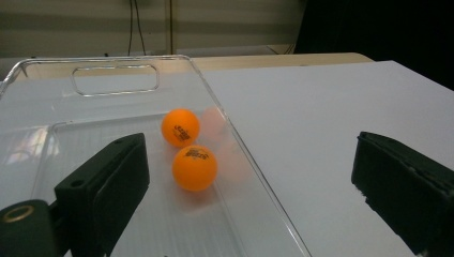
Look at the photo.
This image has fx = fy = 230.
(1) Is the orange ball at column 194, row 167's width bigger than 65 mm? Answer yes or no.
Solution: no
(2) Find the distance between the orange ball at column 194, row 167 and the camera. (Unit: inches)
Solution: approximately 7.5 in
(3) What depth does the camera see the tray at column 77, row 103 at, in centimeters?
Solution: approximately 29.2 cm
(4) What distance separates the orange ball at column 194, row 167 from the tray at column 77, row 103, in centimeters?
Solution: approximately 20.1 cm
